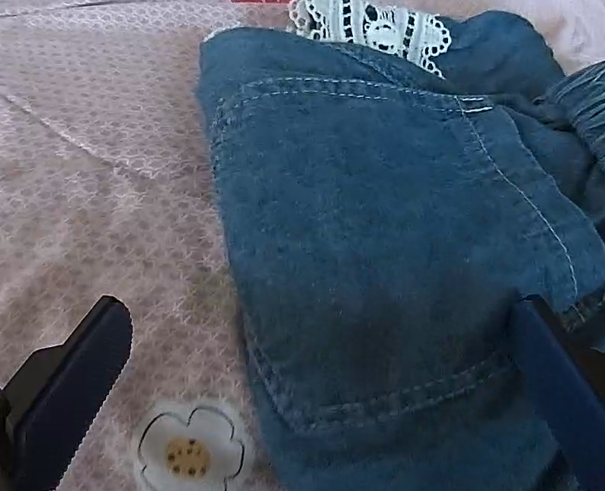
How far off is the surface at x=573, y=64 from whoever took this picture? That's 26.4 centimeters.
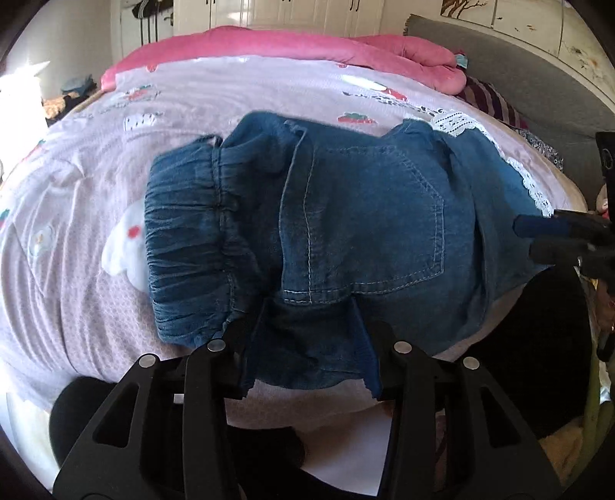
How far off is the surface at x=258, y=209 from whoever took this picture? That's 10.7 centimeters.
